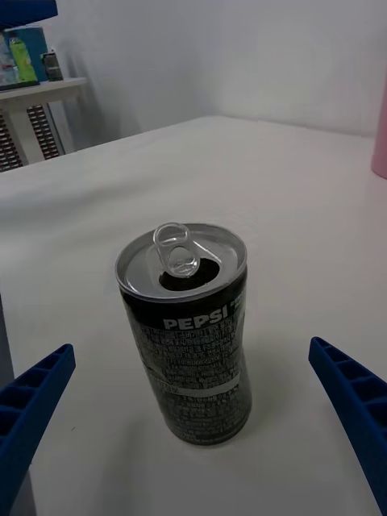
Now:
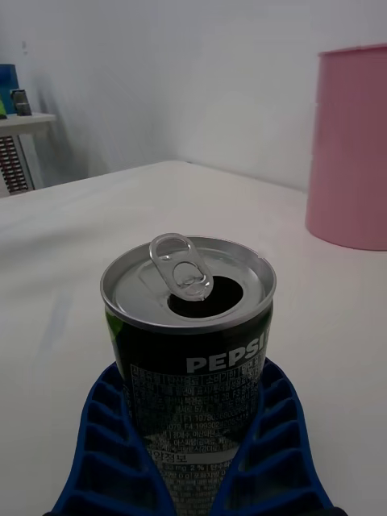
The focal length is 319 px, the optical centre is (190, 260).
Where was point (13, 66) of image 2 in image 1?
[41, 29]
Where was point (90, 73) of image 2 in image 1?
[120, 28]
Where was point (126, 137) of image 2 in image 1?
[159, 95]
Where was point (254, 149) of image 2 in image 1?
[302, 95]
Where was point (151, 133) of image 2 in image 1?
[186, 88]
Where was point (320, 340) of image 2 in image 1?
out of view
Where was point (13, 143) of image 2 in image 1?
[43, 111]
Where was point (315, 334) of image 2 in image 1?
out of view
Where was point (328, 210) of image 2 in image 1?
out of view
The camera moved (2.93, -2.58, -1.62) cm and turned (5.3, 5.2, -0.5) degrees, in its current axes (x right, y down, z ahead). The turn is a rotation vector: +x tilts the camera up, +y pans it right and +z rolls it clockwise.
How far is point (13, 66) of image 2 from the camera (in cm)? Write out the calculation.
Same point in image 1: (41, 29)
Lens distortion: too large to triangulate
Depth ≈ 165.3 cm
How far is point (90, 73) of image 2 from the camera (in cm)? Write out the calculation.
Same point in image 1: (120, 28)
Lens distortion: too large to triangulate
Depth ≈ 118.9 cm
